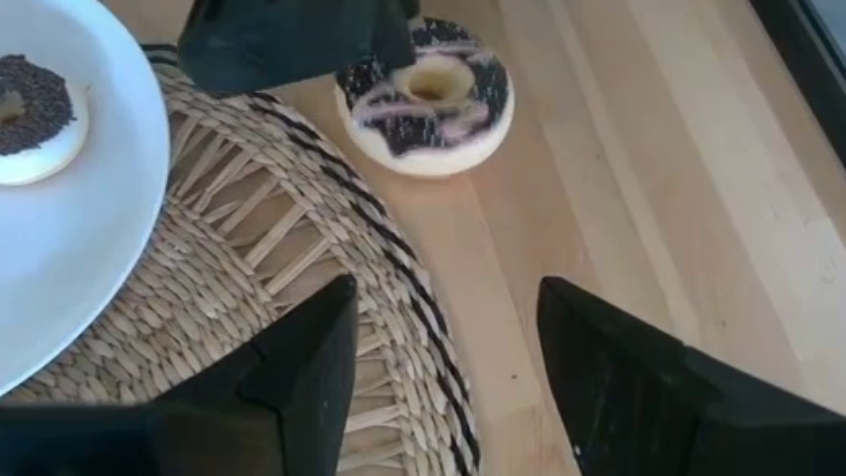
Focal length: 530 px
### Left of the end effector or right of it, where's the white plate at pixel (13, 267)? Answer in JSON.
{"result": "left"}

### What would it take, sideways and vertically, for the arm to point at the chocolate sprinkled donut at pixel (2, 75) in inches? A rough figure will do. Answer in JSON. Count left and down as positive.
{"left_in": 6, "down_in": -2}

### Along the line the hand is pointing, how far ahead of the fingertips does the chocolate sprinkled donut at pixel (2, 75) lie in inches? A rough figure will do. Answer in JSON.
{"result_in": 4}

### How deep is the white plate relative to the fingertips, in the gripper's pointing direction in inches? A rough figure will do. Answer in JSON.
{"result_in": 3}

